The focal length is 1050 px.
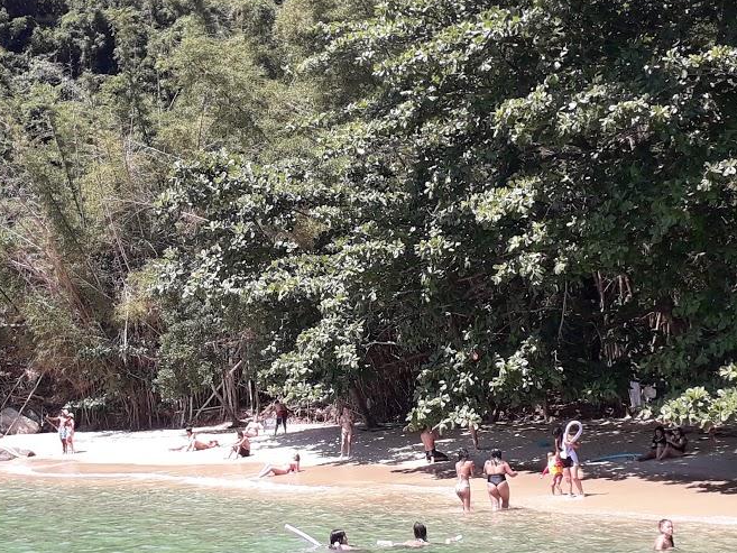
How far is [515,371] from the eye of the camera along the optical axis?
19.9m

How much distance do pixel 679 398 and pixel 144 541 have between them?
8.72 metres

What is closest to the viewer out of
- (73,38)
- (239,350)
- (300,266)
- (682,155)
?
(682,155)

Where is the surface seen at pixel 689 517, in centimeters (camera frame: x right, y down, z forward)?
(466, 358, 1619)

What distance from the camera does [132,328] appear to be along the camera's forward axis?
31.8 metres

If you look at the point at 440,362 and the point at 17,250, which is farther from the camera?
the point at 17,250

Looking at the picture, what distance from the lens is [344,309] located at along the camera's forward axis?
71.4 ft

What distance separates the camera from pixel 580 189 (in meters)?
19.4

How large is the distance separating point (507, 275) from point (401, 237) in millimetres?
2355

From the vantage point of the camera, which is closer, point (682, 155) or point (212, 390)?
point (682, 155)

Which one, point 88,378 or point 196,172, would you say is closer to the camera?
point 196,172

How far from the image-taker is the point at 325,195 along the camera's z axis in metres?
23.5

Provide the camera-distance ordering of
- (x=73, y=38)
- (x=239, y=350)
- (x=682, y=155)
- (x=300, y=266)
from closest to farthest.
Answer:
(x=682, y=155)
(x=300, y=266)
(x=239, y=350)
(x=73, y=38)

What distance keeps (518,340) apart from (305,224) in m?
6.51

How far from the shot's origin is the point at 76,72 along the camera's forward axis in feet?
164

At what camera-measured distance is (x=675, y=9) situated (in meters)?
19.3

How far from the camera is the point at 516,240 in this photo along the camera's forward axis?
1901 cm

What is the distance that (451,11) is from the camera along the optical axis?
71.1 feet

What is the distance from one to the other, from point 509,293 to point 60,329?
15.8m

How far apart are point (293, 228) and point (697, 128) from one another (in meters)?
9.69

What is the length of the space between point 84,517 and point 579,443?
34.3 ft

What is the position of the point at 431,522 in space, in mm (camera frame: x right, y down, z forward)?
(936, 3804, 16387)

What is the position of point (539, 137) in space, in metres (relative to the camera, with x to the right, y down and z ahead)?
(2.99, -2.49, 19.66)
